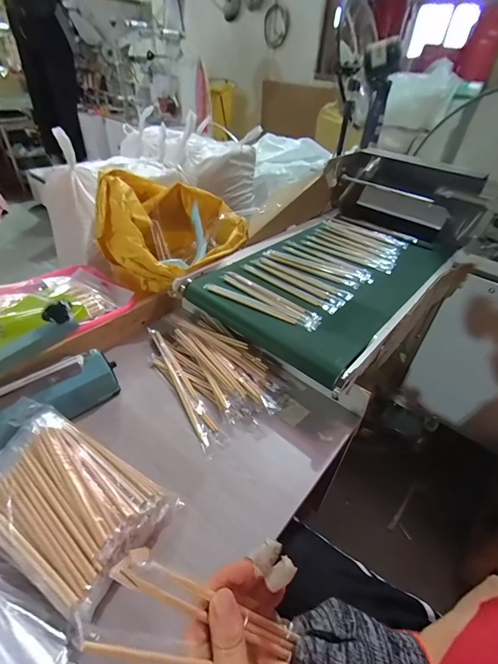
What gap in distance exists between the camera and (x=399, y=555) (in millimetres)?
835

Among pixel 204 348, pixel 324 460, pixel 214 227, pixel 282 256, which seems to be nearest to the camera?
pixel 324 460

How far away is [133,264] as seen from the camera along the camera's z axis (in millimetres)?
772

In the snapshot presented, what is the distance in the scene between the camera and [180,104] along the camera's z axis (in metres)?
2.136

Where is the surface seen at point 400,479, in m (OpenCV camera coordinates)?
(0.460, 0.450, 0.979)

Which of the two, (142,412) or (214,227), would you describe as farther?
(214,227)

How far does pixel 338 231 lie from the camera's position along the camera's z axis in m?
0.957

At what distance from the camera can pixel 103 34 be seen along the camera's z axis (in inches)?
81.00

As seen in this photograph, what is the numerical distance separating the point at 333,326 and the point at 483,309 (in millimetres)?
465

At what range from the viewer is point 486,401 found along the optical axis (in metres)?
0.907

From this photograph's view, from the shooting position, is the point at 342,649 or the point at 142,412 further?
the point at 142,412

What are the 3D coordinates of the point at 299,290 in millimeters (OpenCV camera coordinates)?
(109, -88, 705)

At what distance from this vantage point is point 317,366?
1.866 feet

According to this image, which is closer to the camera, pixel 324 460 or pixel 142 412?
pixel 324 460

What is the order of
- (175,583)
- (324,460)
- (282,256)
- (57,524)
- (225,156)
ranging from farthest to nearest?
(225,156), (282,256), (324,460), (57,524), (175,583)

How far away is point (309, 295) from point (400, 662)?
555 millimetres

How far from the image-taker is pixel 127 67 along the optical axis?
214.8cm

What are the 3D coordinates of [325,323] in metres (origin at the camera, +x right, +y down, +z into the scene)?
(0.146, -0.016, 0.624)

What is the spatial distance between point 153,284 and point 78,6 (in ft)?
7.405

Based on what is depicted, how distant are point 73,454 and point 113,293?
0.398 m

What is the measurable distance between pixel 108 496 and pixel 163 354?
12.35 inches

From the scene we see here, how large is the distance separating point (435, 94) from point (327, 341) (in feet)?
6.866

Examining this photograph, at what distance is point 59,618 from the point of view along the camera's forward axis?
0.332 meters
